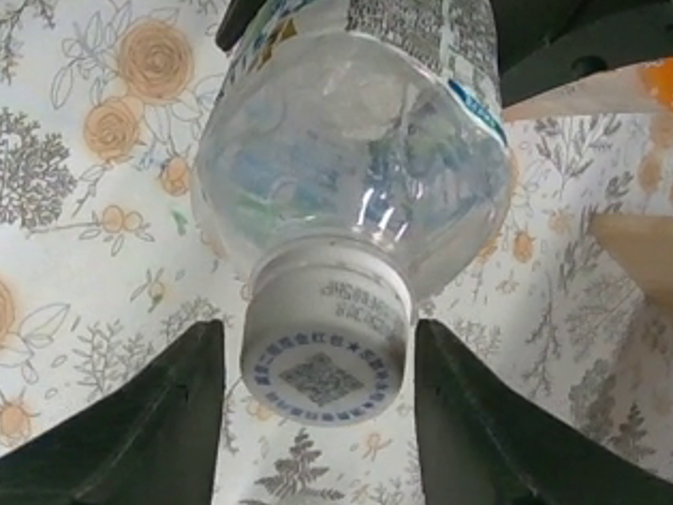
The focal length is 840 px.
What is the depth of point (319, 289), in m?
0.14
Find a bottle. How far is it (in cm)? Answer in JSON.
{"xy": [351, 174], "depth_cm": 16.6}
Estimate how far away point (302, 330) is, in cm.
14.2
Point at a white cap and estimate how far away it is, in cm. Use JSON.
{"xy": [327, 324], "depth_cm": 14.1}
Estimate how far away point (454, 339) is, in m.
0.13
